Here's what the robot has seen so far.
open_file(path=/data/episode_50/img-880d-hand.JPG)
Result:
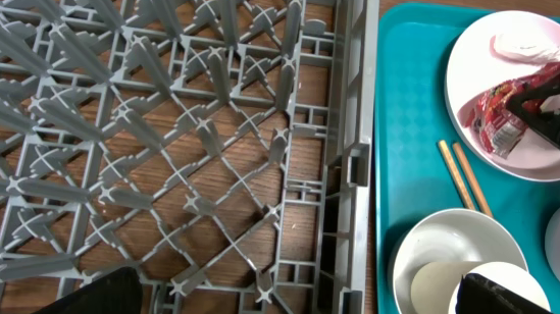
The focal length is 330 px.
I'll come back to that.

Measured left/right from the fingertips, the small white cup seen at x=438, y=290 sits 0.106 metres right.
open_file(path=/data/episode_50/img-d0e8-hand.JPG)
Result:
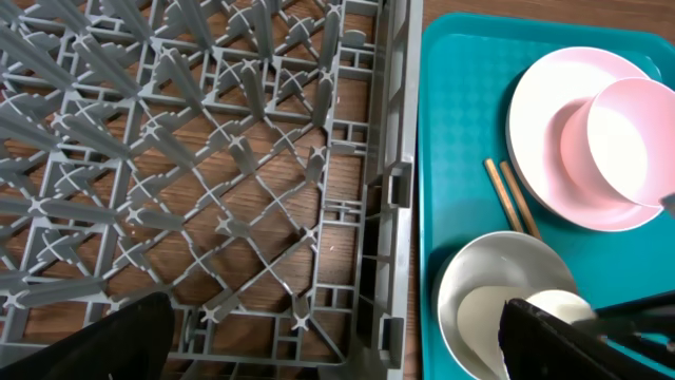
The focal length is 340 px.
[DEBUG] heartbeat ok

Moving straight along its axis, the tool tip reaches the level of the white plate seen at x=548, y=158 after 0.244 metres.
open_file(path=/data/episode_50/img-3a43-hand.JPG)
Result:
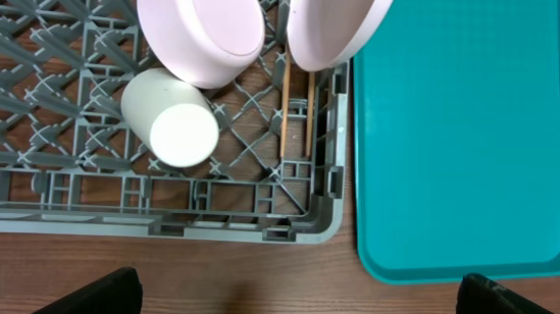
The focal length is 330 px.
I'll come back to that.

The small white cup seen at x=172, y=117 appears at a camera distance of 0.259 metres.
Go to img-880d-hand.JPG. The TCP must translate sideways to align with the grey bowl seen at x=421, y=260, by 0.115 metres right.
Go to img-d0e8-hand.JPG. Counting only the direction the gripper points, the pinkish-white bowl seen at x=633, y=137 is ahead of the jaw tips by 0.270 metres.
